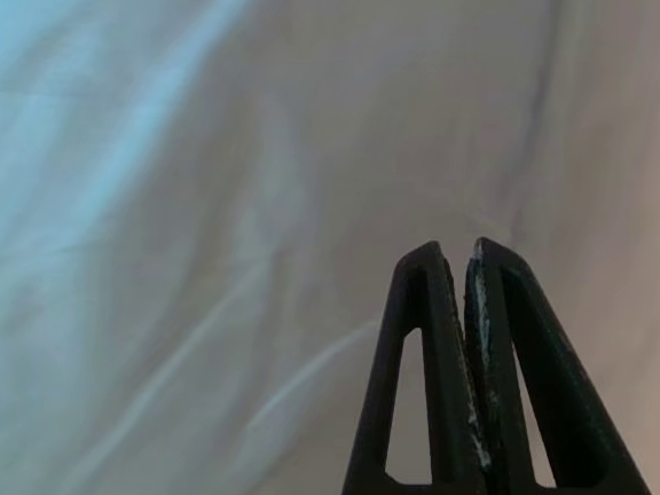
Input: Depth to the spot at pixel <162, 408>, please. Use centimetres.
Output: 18.4 cm.
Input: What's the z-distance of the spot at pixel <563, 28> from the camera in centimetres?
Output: 36.1 cm.
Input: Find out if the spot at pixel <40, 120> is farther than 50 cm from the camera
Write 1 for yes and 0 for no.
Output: 0
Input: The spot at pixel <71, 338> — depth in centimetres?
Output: 18.9 cm.
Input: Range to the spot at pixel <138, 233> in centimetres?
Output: 18.7 cm.
